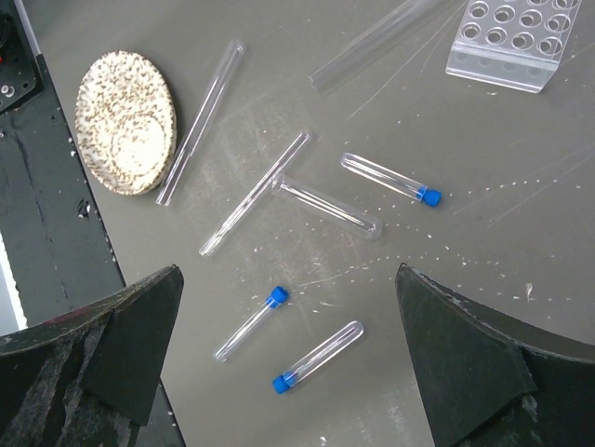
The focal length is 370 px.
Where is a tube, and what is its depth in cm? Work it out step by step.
Pixel: (228, 65)
Endpoints: (162, 204), (240, 41)
Size in pixels = sqrt((240 - 162)^2 + (204 - 41)^2) = 181 px
Physical size ≈ 18.1 cm
Depth = focal length * physical size / size in pixels = 370 * 18.1 / 181 = 37.0 cm
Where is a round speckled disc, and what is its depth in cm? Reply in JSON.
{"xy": [125, 115], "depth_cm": 37.9}
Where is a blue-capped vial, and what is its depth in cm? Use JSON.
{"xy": [280, 295], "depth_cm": 30.6}
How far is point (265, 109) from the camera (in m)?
0.347
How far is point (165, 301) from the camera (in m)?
0.133
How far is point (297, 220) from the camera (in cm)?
32.3
